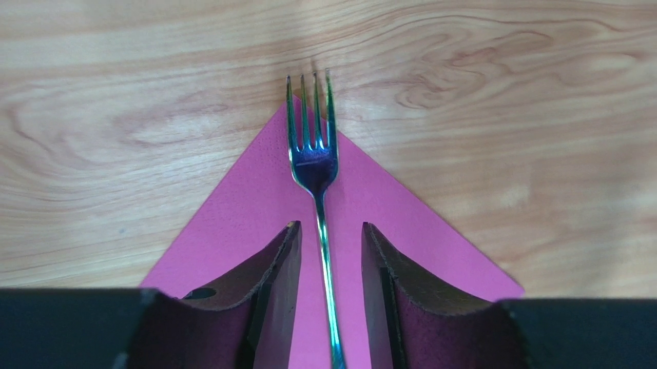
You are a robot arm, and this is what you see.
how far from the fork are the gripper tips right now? 38mm
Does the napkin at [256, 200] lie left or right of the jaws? left
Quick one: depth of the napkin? 171mm
